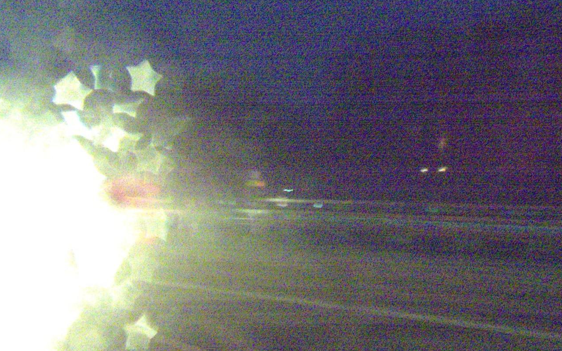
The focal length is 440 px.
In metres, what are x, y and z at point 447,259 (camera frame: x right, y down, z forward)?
(4.26, 2.09, 11.30)

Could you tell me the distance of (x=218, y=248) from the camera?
12.5 m

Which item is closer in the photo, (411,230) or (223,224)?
(411,230)

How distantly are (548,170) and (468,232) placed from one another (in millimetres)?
24538

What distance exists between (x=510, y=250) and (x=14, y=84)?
7507cm

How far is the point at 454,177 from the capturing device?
3698cm

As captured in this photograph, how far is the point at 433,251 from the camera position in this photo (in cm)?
1323

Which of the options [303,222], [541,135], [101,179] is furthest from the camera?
[101,179]

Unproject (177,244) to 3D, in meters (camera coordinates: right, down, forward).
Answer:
(-3.16, 2.06, 13.35)

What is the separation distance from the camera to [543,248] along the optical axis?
1232 cm

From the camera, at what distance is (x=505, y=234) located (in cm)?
1255

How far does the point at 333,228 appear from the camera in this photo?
1480 centimetres

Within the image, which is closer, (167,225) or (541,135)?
(167,225)

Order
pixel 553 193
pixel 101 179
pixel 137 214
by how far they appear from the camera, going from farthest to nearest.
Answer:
pixel 101 179 > pixel 553 193 > pixel 137 214

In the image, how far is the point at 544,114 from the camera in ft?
124

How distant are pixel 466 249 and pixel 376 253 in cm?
283

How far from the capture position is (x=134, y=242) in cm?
1357

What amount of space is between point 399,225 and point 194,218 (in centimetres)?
803

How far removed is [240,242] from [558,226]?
9.43 meters

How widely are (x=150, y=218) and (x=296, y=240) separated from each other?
678 centimetres

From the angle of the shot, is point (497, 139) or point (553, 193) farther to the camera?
point (497, 139)

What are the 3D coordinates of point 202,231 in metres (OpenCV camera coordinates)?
(-3.15, 2.19, 17.52)

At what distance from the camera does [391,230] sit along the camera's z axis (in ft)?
45.9
